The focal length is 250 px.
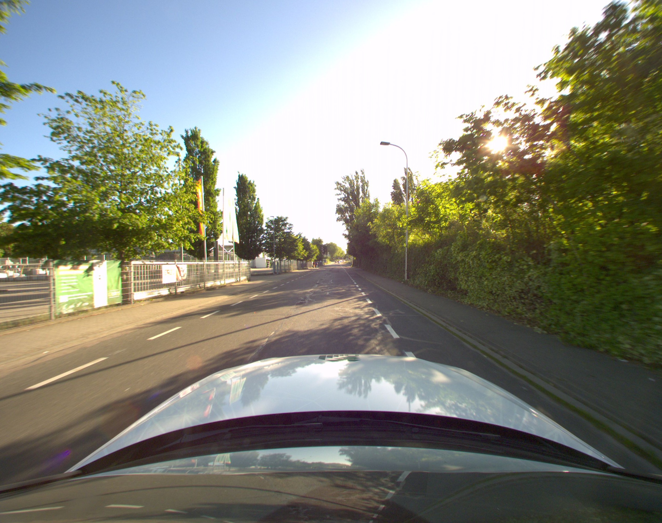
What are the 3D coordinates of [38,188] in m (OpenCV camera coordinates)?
(-8.73, -2.07, 7.28)

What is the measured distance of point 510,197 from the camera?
18.0 feet

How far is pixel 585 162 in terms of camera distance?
3716 mm

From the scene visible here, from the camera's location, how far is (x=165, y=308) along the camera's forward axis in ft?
28.4

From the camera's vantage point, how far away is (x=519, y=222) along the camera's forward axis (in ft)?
19.5

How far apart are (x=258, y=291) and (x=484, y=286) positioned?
417 inches

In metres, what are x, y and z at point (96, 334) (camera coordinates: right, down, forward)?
(-5.40, 1.67, 5.60)

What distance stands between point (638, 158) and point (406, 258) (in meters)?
12.5

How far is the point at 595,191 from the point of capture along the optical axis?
14.0 feet

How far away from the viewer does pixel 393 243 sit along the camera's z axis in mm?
21732

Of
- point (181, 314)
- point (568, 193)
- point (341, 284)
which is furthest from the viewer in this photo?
point (341, 284)

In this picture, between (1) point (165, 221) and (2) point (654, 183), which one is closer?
(2) point (654, 183)

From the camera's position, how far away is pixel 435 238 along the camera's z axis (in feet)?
38.9

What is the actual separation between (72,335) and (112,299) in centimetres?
355

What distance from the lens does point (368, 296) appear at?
10.4 m

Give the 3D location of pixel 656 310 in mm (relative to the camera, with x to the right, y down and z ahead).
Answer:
(4435, 683, 3424)

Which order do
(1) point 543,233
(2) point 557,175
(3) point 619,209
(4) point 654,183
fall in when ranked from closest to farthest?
1. (4) point 654,183
2. (3) point 619,209
3. (2) point 557,175
4. (1) point 543,233

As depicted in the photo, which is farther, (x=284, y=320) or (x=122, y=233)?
(x=122, y=233)

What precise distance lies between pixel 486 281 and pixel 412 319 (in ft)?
9.00

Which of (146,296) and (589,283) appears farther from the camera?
(146,296)

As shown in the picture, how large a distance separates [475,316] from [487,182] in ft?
10.7

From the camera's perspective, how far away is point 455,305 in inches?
307

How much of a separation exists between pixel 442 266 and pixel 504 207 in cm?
417
